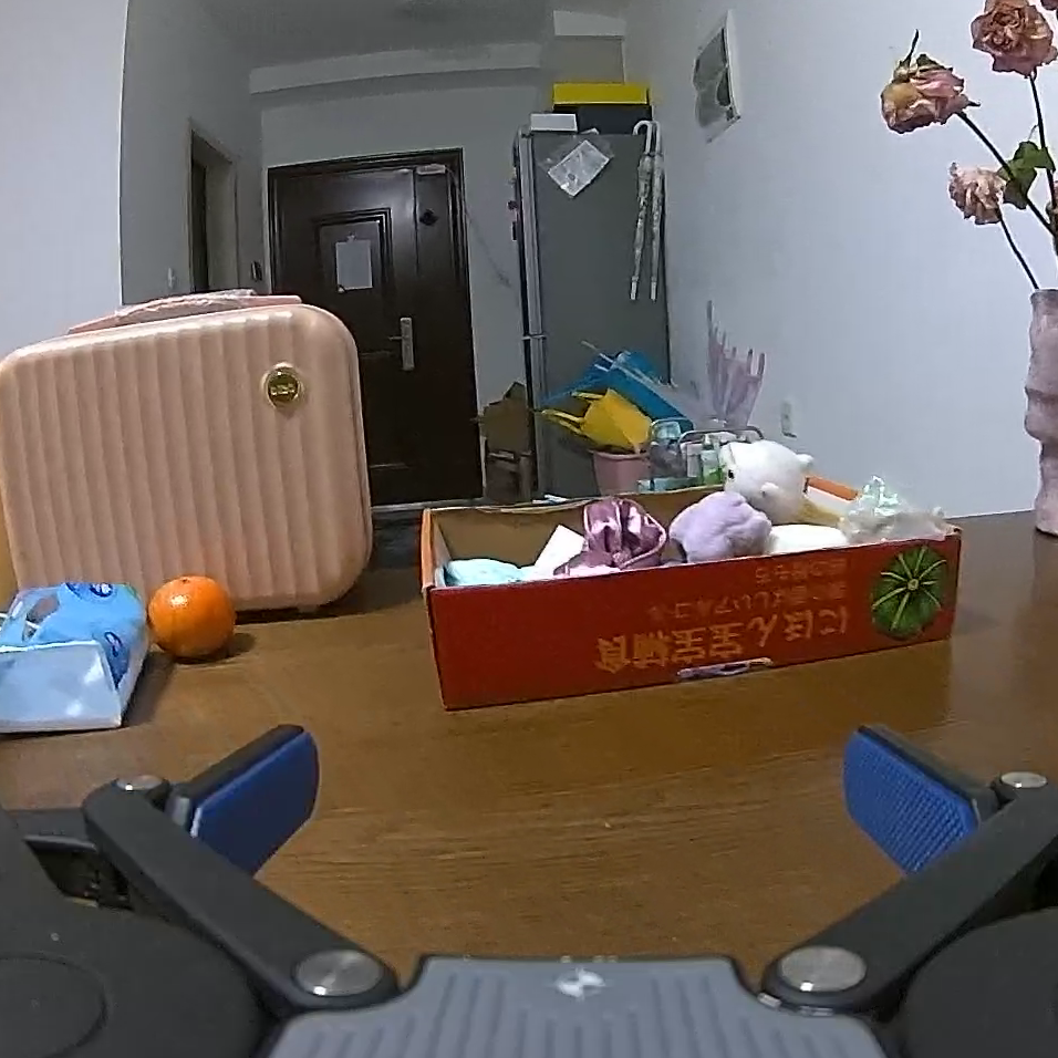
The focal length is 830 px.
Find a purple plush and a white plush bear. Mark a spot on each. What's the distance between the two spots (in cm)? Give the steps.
Purple plush: pixel (718, 527), depth ~ 50.7 cm
White plush bear: pixel (766, 472), depth ~ 55.0 cm
Offset in the image plane ~ 5.5 cm
Depth offset = 55.0 - 50.7 = 4.3 cm
Distance = sqrt(offset in the image plane**2 + depth offset**2) = sqrt(5.5**2 + 4.3**2) = 7.0 cm
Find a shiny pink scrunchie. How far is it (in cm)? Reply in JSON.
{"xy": [622, 535], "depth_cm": 55.6}
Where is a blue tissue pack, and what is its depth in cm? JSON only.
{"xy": [52, 660], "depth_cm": 40.4}
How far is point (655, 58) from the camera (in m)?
2.932
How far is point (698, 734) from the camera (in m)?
0.407
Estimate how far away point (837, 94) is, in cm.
156.0
